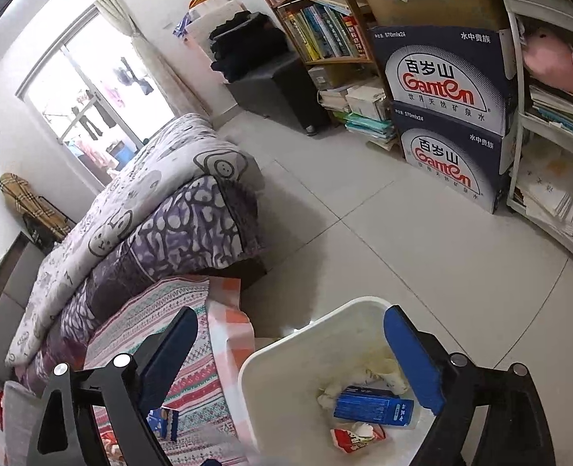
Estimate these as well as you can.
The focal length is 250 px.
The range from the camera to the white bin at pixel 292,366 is 329mm.
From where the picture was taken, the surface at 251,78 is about 1178mm away.
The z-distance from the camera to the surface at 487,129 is 374mm.
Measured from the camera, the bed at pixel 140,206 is 574mm away.
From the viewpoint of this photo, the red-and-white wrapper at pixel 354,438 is 319mm away.
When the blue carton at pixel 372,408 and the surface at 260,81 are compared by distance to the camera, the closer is the blue carton at pixel 372,408.
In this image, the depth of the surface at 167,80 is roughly 1773mm.
